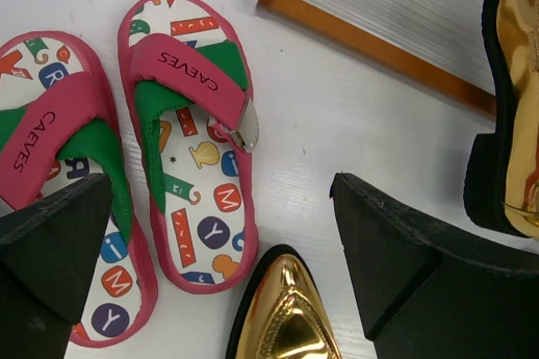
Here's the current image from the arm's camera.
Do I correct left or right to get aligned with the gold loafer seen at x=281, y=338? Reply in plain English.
That's right.

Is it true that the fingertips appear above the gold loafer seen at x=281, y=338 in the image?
Yes.

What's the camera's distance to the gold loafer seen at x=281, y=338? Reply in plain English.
That's 31.1 centimeters.

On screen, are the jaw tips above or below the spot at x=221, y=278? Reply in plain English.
In the frame, the jaw tips are above the spot at x=221, y=278.

